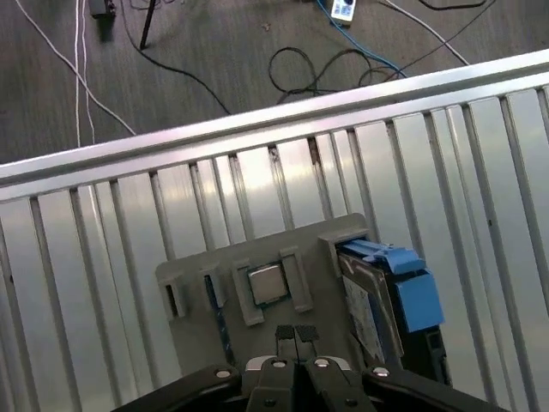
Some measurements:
Along the viewing direction, how far away is the square processor chip @ [263, 281]?
A) 18.2 inches
B) 12.4 inches
C) 26.6 inches
D) 8.4 inches
B
Which of the spot at pixel [81, 368] and the disk @ [377, 305] is at the front, depth-wise?
A) the spot at pixel [81, 368]
B) the disk @ [377, 305]
B
Who is nearer to the camera, the spot at pixel [125, 15] or the spot at pixel [313, 120]?
A) the spot at pixel [313, 120]
B) the spot at pixel [125, 15]
A
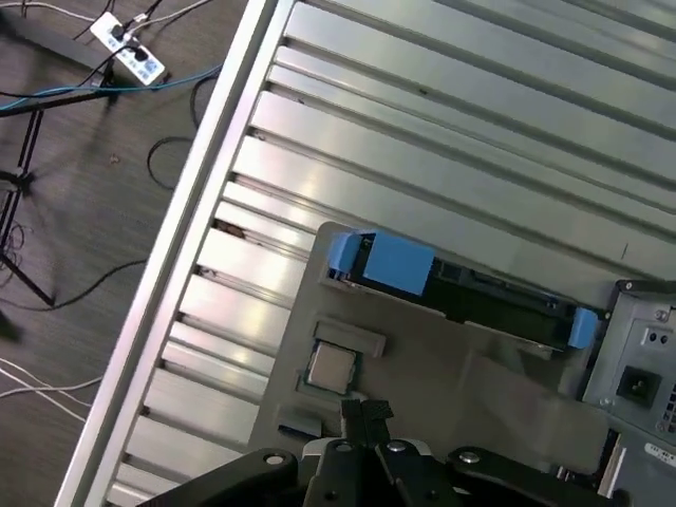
Along the viewing direction, how far away is the spot at pixel [138, 184]?
A) 21.9 inches
B) 46.7 inches
C) 99.4 inches
B
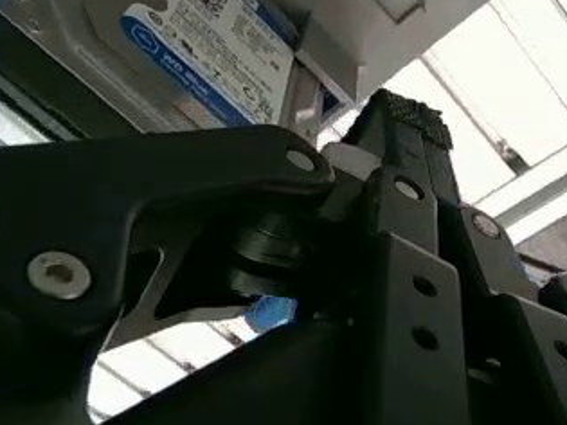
Along the viewing direction, how far away is the blue-and-white label @ [204, 40]?
A) 9.1 inches
B) 4.2 inches
A
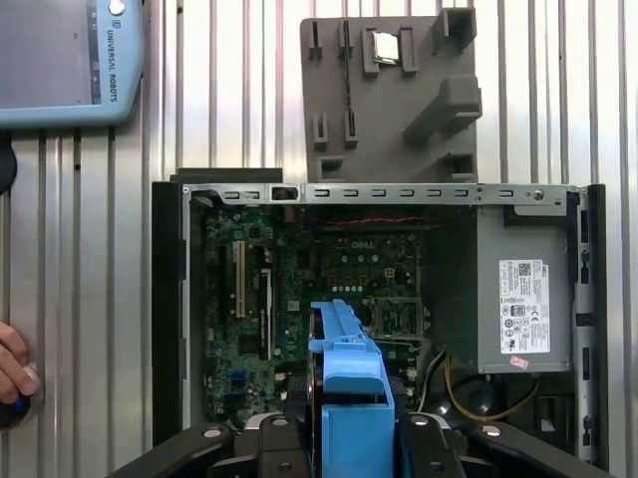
Along the viewing direction, how far away is the blue bracket @ [354, 408]?
A) 4.6 inches
B) 2.2 inches
A
